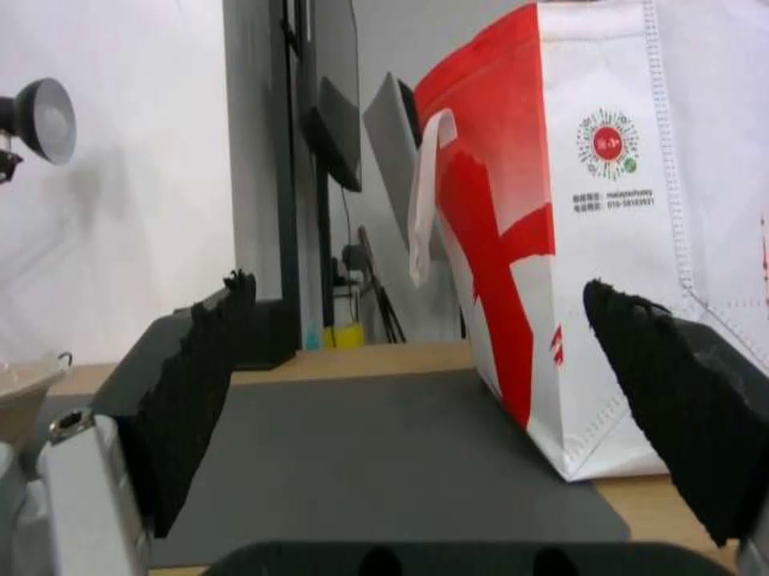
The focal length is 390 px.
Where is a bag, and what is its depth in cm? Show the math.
Location: (549, 150)
Edge pixels: (411, 272), (690, 220)
Apparent size = sqrt((690 - 411)^2 + (272 - 220)^2) = 284 px
Actual size ≈ 23.6 cm
Depth = focal length * actual size / apparent size = 390 * 23.6 / 284 = 32.4 cm
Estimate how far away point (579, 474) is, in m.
0.281
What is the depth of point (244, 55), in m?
0.980
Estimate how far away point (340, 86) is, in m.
1.133
